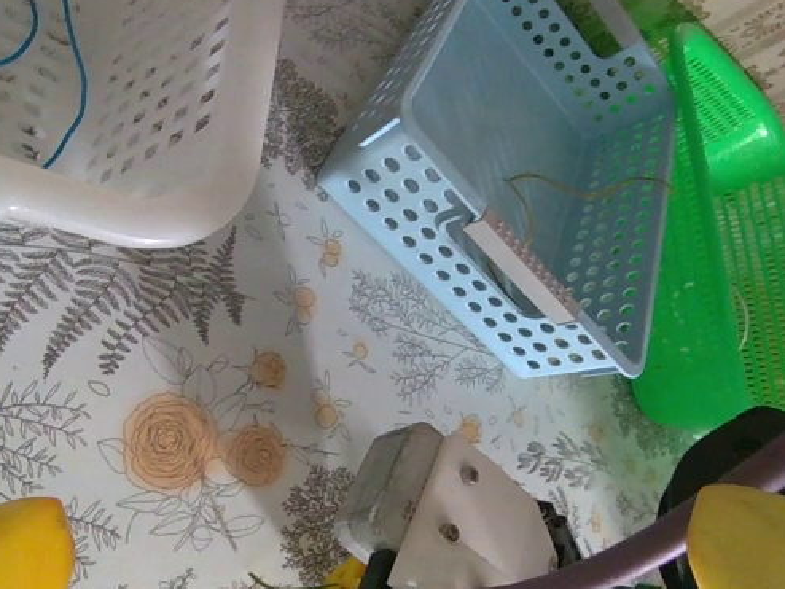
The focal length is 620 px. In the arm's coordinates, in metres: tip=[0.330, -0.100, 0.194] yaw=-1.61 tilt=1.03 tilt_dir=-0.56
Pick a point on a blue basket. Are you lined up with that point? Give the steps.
Blue basket: at (497, 93)
Spot straight below the gripper: (60, 540)
Error right in the image ≈ 0.261 m
Error up in the image ≈ 0.325 m
Image right, in the arm's axes = (cos(yaw), sin(yaw)) = (cos(-1.61), sin(-1.61)) = (-0.039, -0.999)
Image up, in the arm's axes = (-sin(yaw), cos(yaw)) = (0.999, -0.039)
Move = error right * image right + error up * image up = 0.261 * (-0.039, -0.999) + 0.325 * (0.999, -0.039) = (0.314, -0.273) m
Goal = tip + move = (0.330, -0.100) + (0.314, -0.273) = (0.644, -0.373) m
Length of the move = sqrt(0.314^2 + (-0.273)^2) = 0.416 m
Lined up (within 0.02 m)? 0.416 >= 0.02, so no
